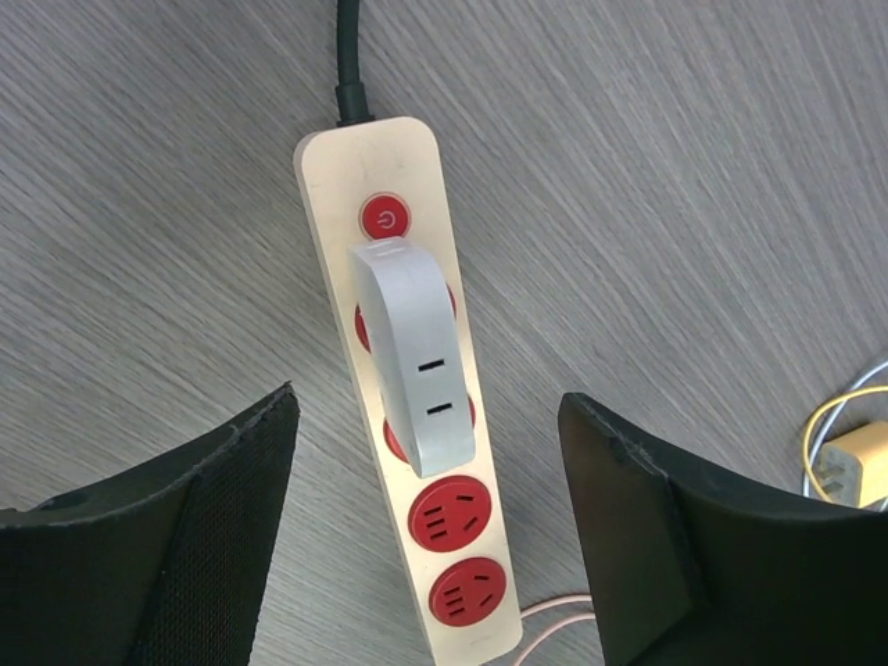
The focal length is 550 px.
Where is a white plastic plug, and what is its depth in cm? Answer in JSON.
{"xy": [398, 280], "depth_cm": 13.6}
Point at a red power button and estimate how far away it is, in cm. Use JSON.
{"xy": [383, 214], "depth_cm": 18.0}
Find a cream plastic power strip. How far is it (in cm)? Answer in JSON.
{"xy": [371, 179], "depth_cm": 17.5}
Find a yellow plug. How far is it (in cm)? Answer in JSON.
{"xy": [852, 471], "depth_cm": 32.4}
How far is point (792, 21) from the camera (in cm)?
24.1
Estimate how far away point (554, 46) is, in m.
0.211
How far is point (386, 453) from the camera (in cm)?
20.9
